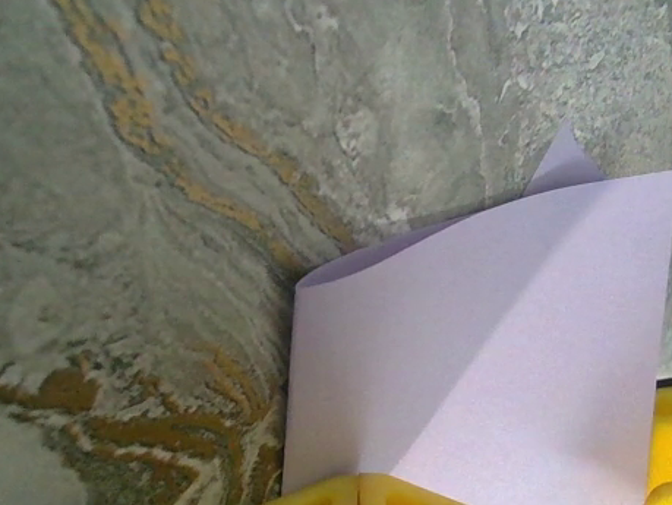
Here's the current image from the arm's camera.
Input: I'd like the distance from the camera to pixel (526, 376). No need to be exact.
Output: 11 centimeters
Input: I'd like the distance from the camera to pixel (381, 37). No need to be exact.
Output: 7 centimeters
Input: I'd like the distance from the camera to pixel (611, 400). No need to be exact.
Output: 13 centimeters
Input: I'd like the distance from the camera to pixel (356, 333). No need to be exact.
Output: 8 centimeters
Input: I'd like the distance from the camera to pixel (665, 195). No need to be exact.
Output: 12 centimeters
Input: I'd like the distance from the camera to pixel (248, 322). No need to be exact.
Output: 7 centimeters
